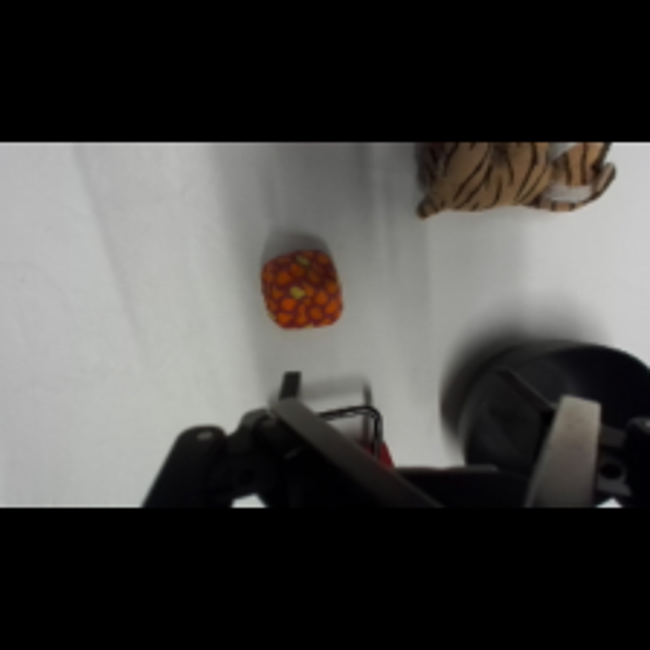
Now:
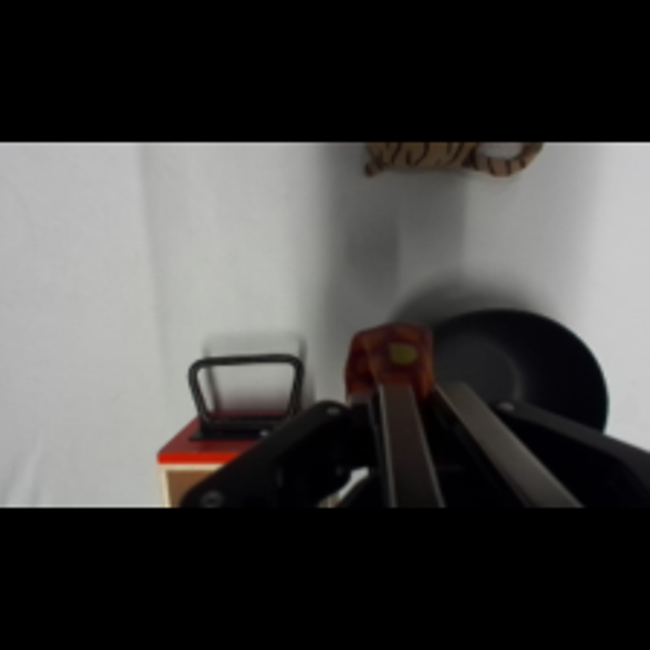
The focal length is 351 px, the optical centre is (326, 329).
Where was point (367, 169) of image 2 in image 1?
[420, 210]
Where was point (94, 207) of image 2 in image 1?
[135, 280]
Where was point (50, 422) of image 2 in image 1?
[121, 491]
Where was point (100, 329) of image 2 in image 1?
[159, 399]
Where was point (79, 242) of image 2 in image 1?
[124, 317]
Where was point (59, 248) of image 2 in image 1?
[103, 326]
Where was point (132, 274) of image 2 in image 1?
[186, 342]
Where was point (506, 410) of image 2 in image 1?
on the gripper
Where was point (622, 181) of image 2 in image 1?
out of view
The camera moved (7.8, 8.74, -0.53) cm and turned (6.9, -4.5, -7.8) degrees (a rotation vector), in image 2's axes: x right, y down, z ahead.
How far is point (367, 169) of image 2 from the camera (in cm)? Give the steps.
Match in image 1: (420, 210)
Lens distortion: small
With the camera's turn undone = (420, 210) rotated by (-6.9, 4.5, 7.8) degrees = (459, 268)
Shift in y = 268 − 169 = 99 px
Pixels from centre = 268 − 329 = -61 px
Depth = (focal length × move down − pixels from centre × move ahead) / shift = (351 × 8.74 − (-61) × (-0.53)) / 99 = (3067.74 − 32.33) / 99 = 3035.41 / 99 = 30.7 cm
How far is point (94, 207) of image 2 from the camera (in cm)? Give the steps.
Match in image 1: (135, 280)
Lens distortion: small
With the camera's turn undone = (135, 280) rotated by (-6.9, 4.5, 7.8) degrees = (177, 301)
Shift in y = 301 − 207 = 94 px
Pixels from centre = 301 − 329 = -28 px
Depth = (focal length × move down − pixels from centre × move ahead) / shift = (351 × 8.74 − (-28) × (-0.53)) / 94 = (3067.74 − 14.84) / 94 = 3052.9 / 94 = 32.5 cm
